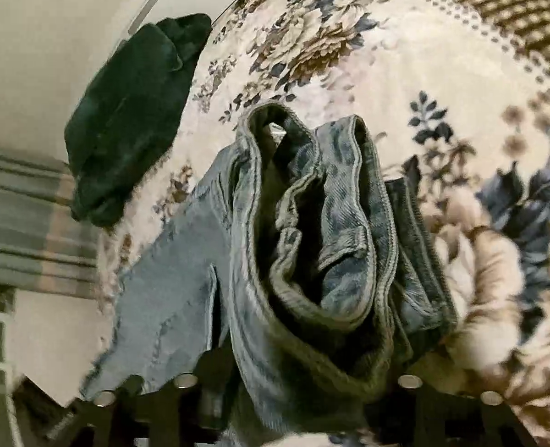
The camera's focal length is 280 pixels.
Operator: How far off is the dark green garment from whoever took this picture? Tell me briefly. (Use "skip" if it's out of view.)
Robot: In this image, the depth of the dark green garment is roughly 80.7 cm.
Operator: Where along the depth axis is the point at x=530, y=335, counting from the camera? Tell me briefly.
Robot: The distance between the lens and the point at x=530, y=335 is 13.7 cm.
